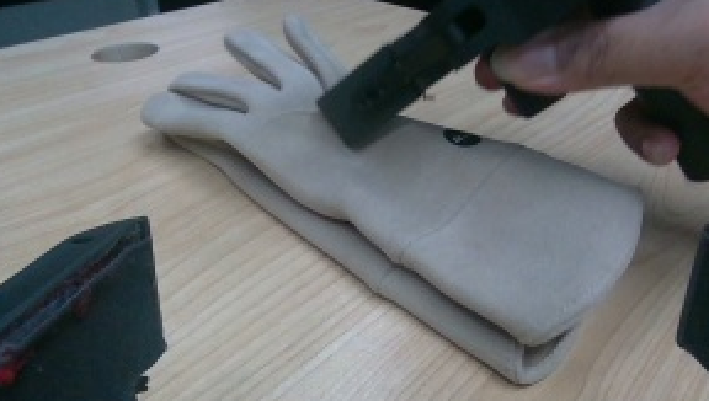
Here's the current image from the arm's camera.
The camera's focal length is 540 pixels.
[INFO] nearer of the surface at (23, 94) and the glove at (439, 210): the glove at (439, 210)
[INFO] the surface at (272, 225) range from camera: 0.227 metres
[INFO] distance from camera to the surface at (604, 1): 0.163 metres
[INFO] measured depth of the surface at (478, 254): 0.172 metres
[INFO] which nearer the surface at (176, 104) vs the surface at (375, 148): the surface at (375, 148)
